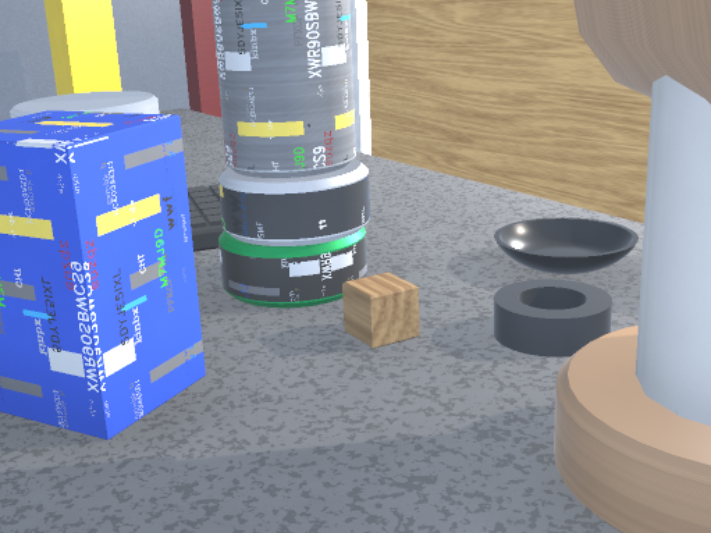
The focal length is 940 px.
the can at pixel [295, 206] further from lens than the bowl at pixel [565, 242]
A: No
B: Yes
A: No

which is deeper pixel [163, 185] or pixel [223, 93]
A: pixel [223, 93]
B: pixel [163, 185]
A: pixel [223, 93]

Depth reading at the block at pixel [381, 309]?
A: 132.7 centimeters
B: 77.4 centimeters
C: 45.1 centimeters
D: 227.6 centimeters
C: 45.1 centimeters

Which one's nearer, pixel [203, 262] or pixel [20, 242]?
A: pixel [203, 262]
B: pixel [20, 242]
B: pixel [20, 242]

